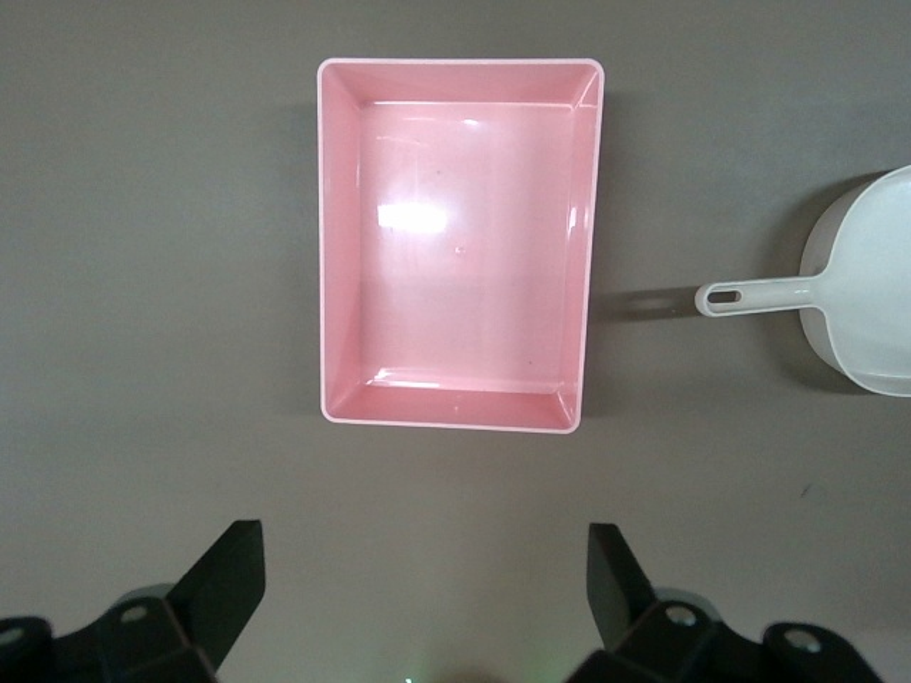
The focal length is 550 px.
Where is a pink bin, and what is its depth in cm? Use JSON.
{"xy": [460, 164], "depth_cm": 56.7}
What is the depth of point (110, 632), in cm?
10.0
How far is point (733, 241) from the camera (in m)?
0.563
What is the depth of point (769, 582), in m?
0.623
